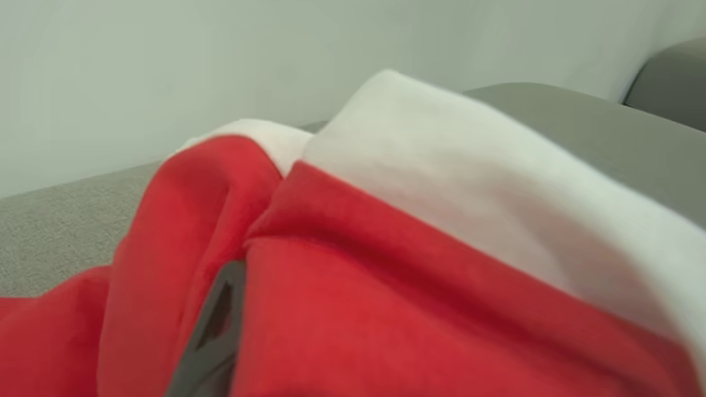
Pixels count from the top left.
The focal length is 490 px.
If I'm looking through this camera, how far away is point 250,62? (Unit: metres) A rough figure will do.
In this image, the depth of point 250,62 is roughly 0.46 m.
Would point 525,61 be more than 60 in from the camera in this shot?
No.
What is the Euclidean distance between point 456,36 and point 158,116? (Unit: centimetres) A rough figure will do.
The real-world distance between point 456,36 and point 158,116 is approximately 37 cm.
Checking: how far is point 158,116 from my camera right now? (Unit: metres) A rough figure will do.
The distance between the lens and point 158,116 is 0.42 m.
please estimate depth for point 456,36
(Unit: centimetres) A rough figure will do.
The camera is separated from point 456,36 by 62 cm.
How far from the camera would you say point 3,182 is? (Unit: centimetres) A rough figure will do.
The distance between the lens and point 3,182 is 35 cm.
